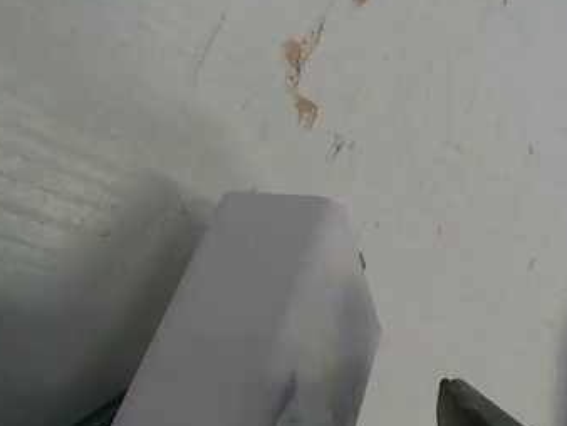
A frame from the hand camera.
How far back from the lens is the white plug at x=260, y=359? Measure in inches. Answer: 4.2 in.
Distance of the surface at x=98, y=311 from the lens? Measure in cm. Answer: 14.2 cm.
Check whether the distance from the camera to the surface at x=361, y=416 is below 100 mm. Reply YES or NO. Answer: NO.
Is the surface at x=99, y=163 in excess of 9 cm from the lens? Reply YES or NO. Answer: YES.
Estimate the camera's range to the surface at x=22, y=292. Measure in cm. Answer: 13.2 cm.
